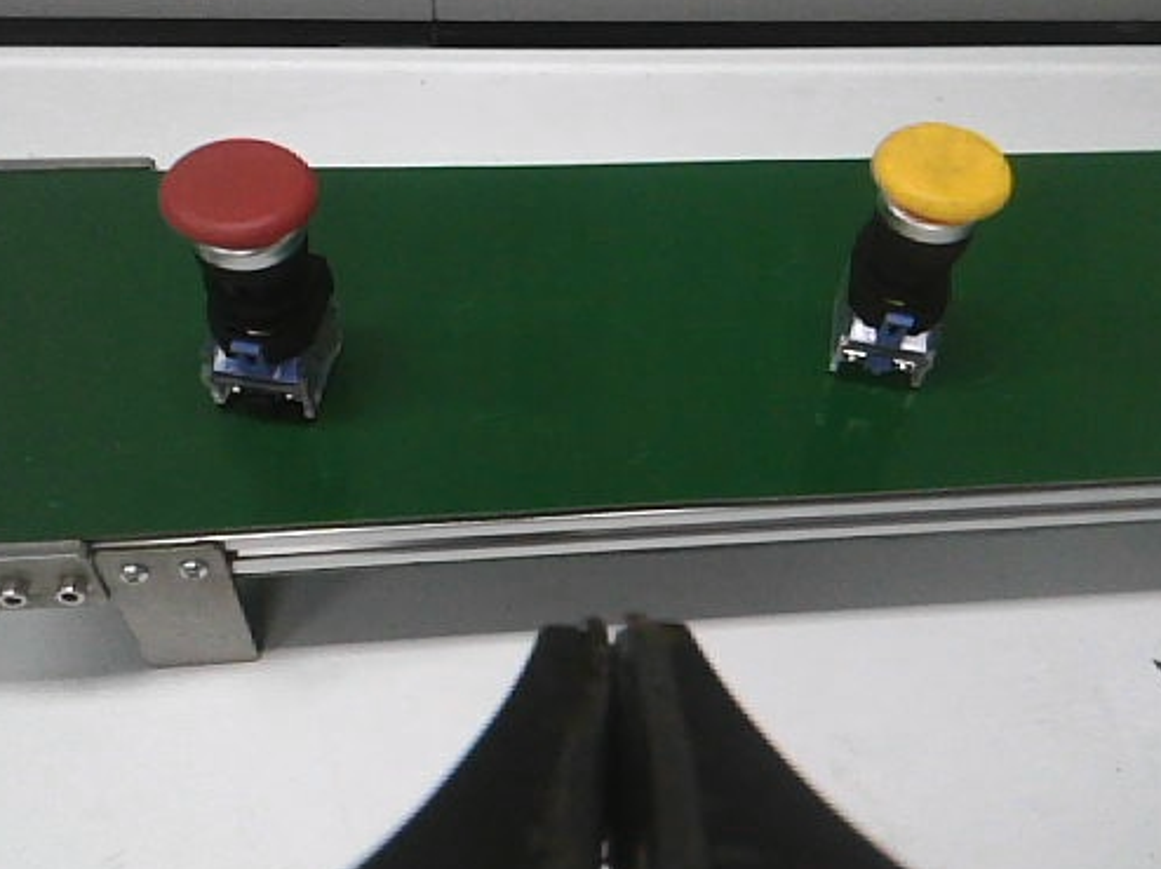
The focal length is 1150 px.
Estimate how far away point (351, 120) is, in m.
0.522
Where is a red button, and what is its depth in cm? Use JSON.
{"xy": [236, 193], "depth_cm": 28.9}
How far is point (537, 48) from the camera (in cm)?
56.8
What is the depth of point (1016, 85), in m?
0.573
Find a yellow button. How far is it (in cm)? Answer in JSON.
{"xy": [941, 172], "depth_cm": 31.3}
